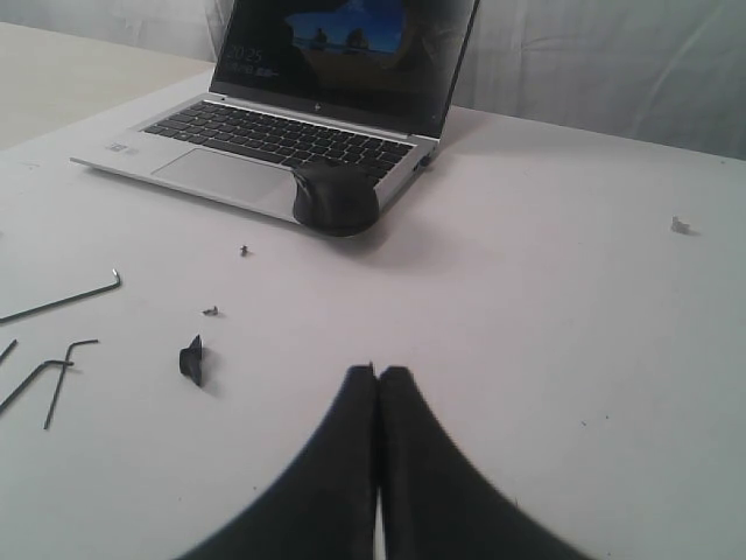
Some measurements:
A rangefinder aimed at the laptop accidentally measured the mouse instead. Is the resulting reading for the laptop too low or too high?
too low
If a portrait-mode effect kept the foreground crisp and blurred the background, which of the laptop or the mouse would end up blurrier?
the laptop
